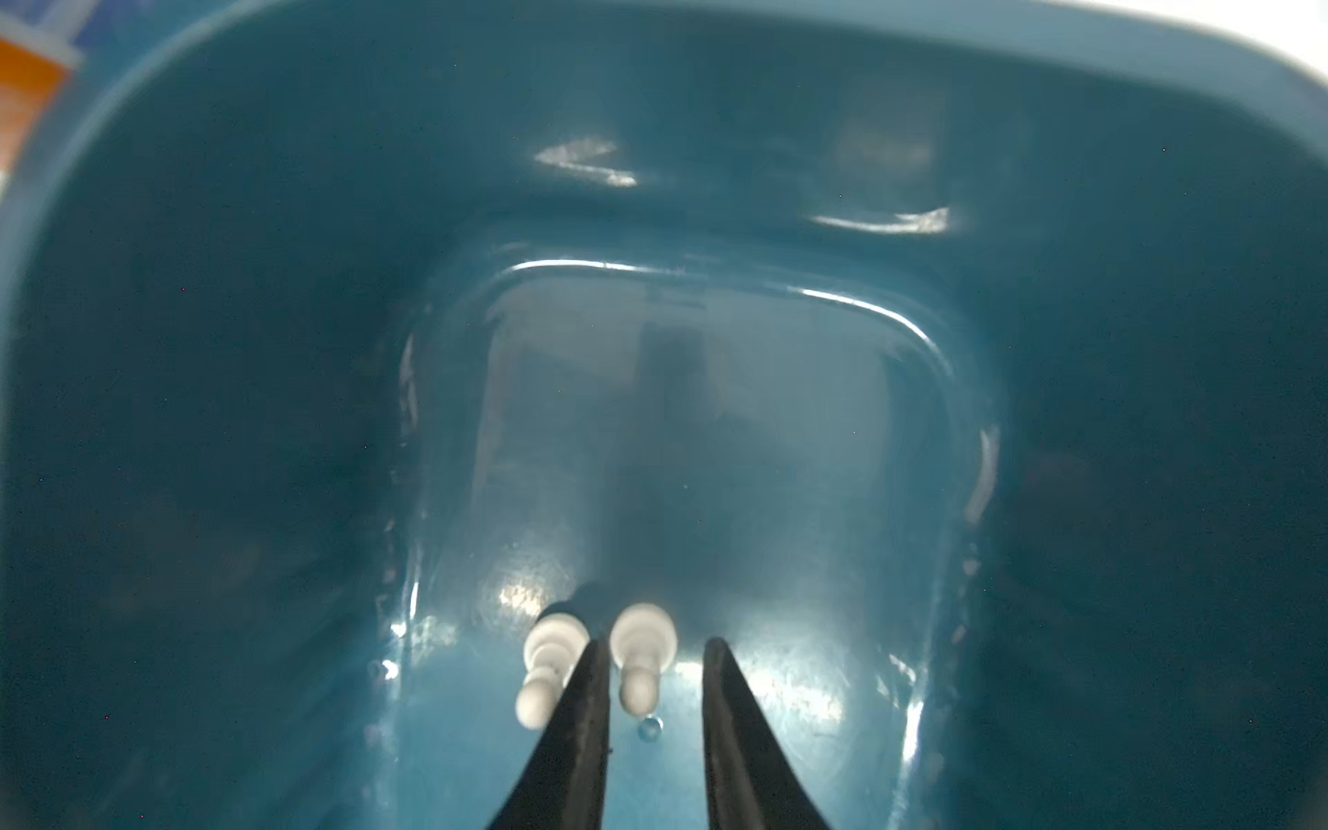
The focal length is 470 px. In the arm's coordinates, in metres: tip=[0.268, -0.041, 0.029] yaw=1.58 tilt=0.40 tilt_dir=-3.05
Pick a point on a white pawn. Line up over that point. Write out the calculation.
White pawn: pixel (640, 664)
Going straight down, the gripper lands at: (655, 655)
Gap right in the image ≈ -0.004 m
Gap up in the image ≈ -0.003 m
Image right, in the arm's axes = (cos(yaw), sin(yaw)) = (cos(1.58), sin(1.58)) = (-0.009, 1.000)
Image up, in the arm's axes = (-sin(yaw), cos(yaw)) = (-1.000, -0.009)
Move = gap right * image right + gap up * image up = -0.004 * (-0.009, 1.000) + (-0.003) * (-1.000, -0.009) = (0.003, -0.004) m
Target = tip + move = (0.268, -0.041) + (0.003, -0.004) = (0.271, -0.045) m
Distance to move = sqrt(0.003^2 + (-0.004)^2) = 0.005 m
Lined up to begin with (within 0.02 m)? 0.005 < 0.02, so yes
